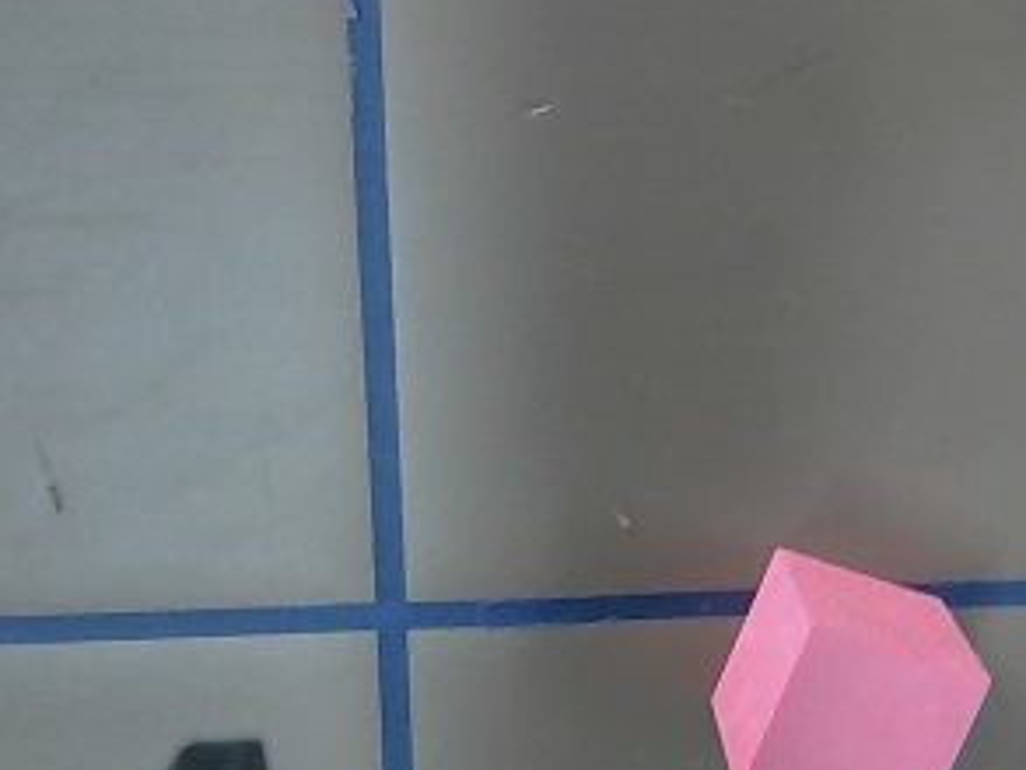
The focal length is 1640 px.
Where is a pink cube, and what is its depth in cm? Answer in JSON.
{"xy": [852, 687], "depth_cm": 47.7}
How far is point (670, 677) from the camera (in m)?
0.55
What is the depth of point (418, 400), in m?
0.51
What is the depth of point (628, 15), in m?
0.48
